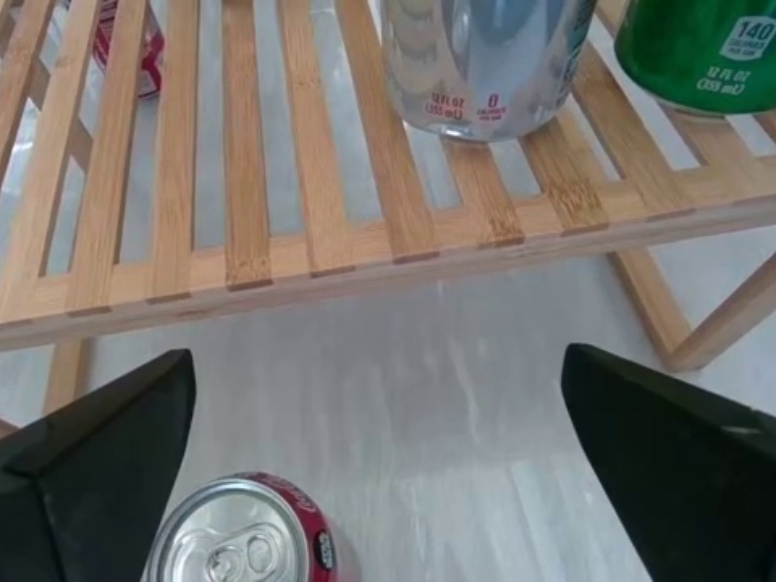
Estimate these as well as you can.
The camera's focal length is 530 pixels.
**Question:** Would moving the silver-and-red can at (244, 534) a bit to the right, as the camera sees it, bring it sideways closer to the silver can at (482, 55)?
[A] yes [B] no
**Answer:** [A] yes

**Question:** Ranking the objects by how close they appear to the image's bottom edge, closest first, does the silver-and-red can at (244, 534) rank above the silver can at (482, 55)?
[A] yes [B] no
**Answer:** [A] yes

**Question:** If you widened the canvas to add room next to the silver-and-red can at (244, 534) on the side away from the silver can at (482, 55), which edge would you extend, right or left?
[A] left [B] right
**Answer:** [A] left

**Question:** If the picture loses rows of pixels from its top, does the silver can at (482, 55) outlast the silver-and-red can at (244, 534)?
[A] yes [B] no
**Answer:** [B] no

